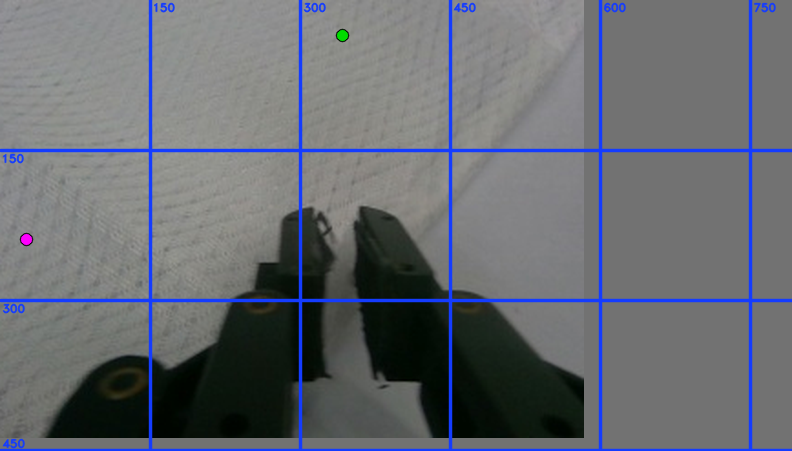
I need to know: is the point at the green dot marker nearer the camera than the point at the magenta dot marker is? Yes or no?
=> no
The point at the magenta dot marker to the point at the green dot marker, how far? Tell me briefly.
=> Roughly 13.7 centimeters.
